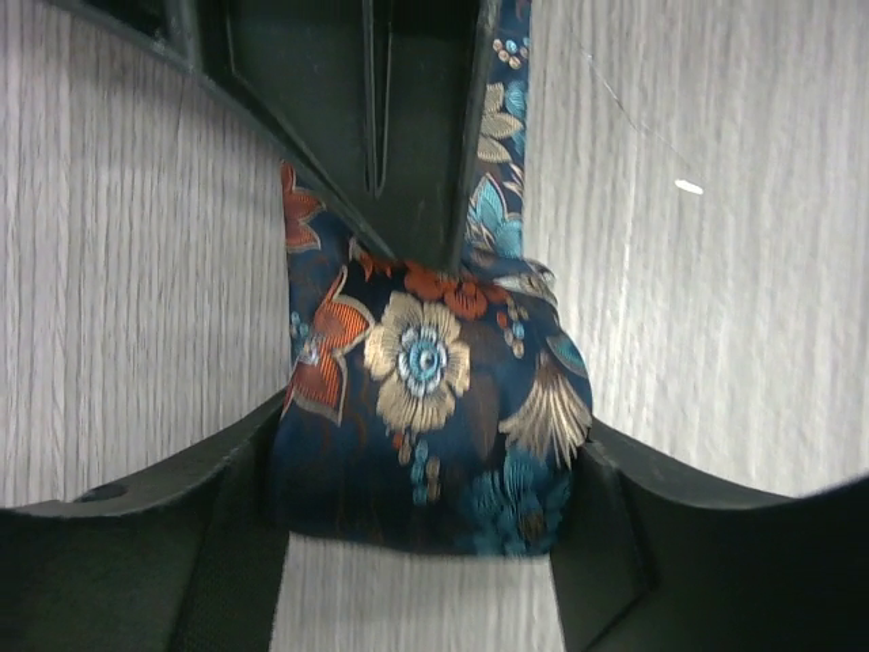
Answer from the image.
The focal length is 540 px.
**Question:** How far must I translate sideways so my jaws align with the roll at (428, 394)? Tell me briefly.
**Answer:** 0.002 meters right, approximately.

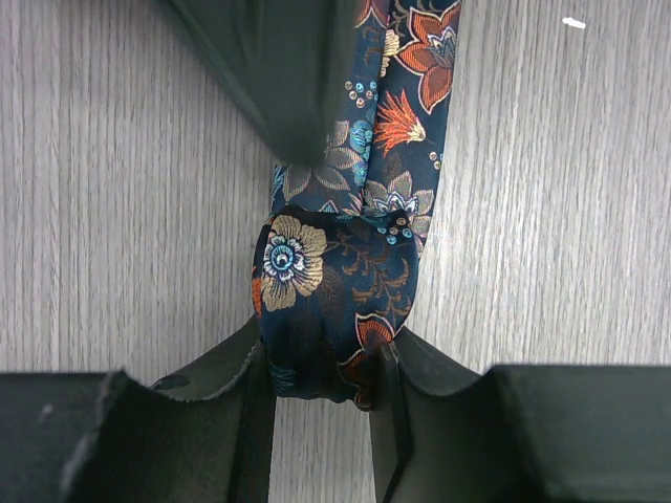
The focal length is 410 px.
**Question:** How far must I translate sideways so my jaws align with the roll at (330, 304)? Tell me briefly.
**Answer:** 0.002 meters right, approximately.

